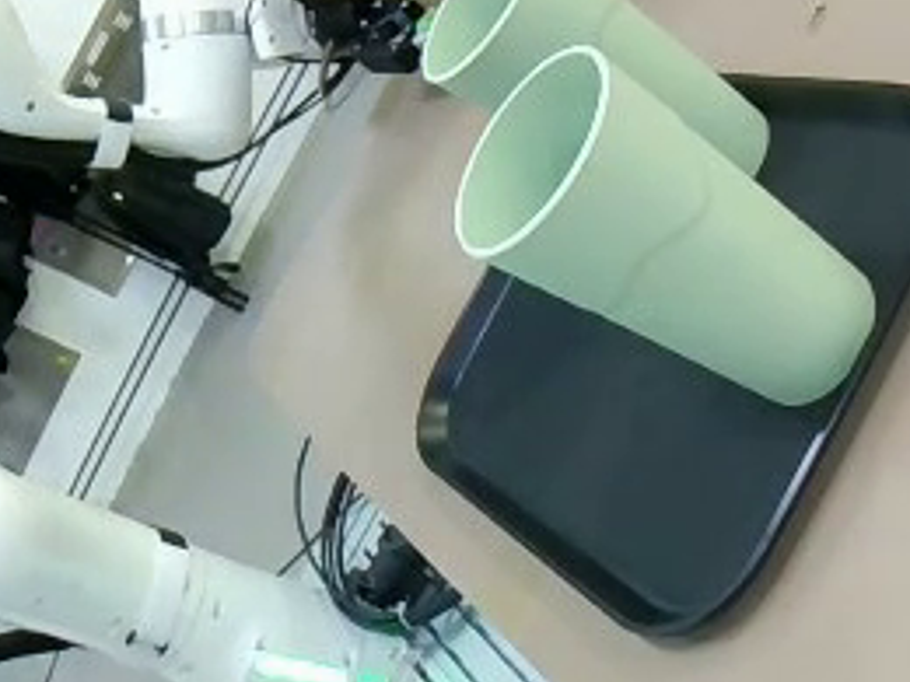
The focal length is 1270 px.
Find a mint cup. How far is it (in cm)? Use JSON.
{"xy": [589, 197], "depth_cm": 41.7}
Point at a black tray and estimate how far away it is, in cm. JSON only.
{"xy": [642, 470], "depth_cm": 58.7}
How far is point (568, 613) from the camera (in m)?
0.594
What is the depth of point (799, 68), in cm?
60.6
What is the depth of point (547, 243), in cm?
42.9
